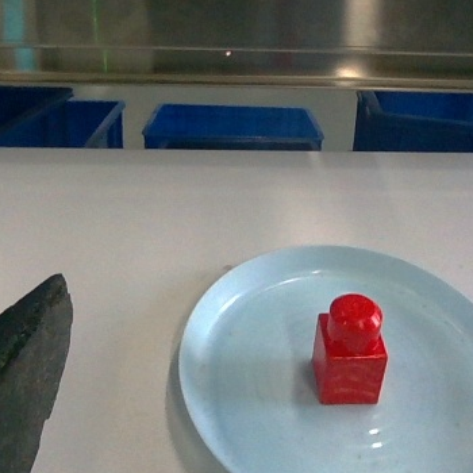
- the pale blue plate at (252,379) lateral side: Left.
- tool tip to the pale blue plate at (252,379) along axis: 0.130 meters.
